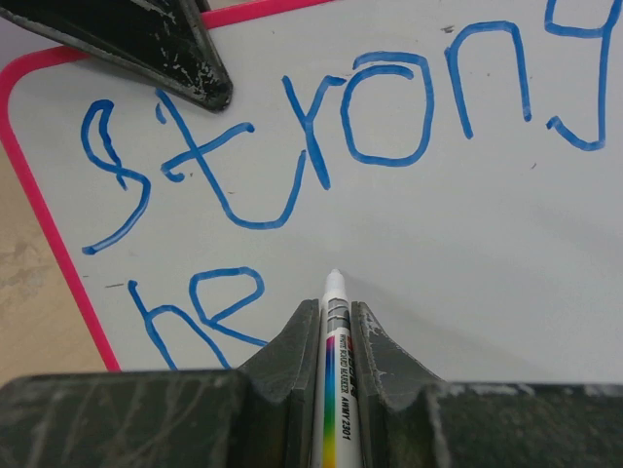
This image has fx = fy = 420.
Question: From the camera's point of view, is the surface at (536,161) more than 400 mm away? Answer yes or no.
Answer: No.

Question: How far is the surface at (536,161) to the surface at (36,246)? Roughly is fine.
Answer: 466 mm.

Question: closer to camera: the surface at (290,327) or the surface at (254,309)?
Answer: The surface at (290,327).

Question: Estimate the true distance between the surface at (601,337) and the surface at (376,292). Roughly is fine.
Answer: 116 mm.

